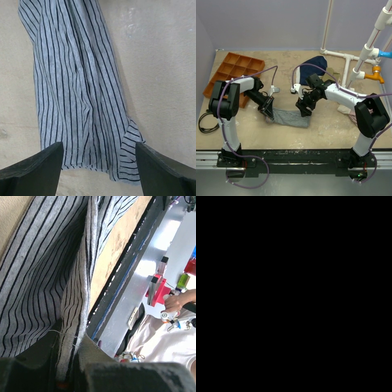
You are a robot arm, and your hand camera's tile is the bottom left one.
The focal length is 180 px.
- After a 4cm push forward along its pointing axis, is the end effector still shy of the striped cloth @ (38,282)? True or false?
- False
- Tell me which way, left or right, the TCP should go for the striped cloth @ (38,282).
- Left
